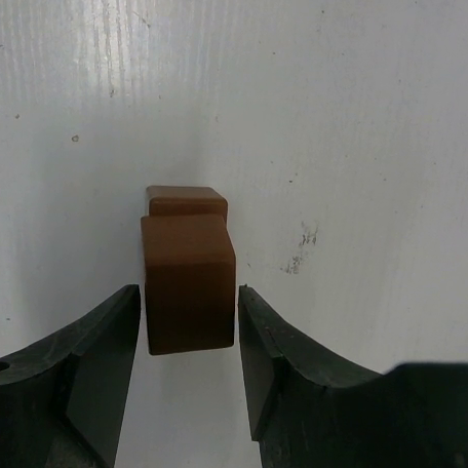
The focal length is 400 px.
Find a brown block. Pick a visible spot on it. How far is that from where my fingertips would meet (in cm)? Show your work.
Where the fingertips would meet: at (187, 295), depth ≈ 14.9 cm
Brown block: at (188, 248), depth ≈ 13.0 cm
Ahead = object depth - fingertip depth = 13.0 - 14.9 = -1.9 cm
Right of the fingertips ≈ 0.1 cm
Down from the fingertips ≈ -1.7 cm
Total distance = √(ahead² + right² + down²) = √((-1.9)² + 0.1² + (-1.7)²) = 2.6 cm
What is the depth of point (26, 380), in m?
0.06
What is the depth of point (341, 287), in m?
0.21
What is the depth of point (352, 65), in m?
0.17
